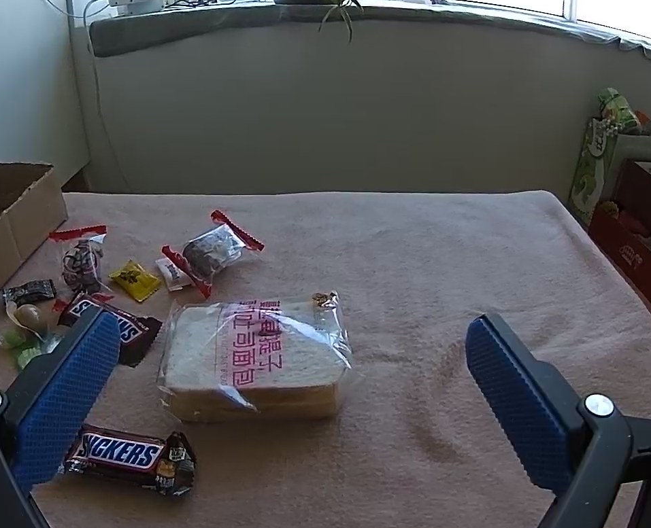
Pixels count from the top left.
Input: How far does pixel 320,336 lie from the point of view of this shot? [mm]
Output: About 236 mm from the camera.
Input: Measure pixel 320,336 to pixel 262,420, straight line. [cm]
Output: 6.3 cm or so.
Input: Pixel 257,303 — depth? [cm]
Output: That's 26.8 cm.
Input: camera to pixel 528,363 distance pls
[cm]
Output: The camera is 8.4 cm from pixel 528,363.
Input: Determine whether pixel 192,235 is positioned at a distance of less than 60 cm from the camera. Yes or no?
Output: yes
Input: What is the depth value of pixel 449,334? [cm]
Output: I'd estimate 29.5 cm.
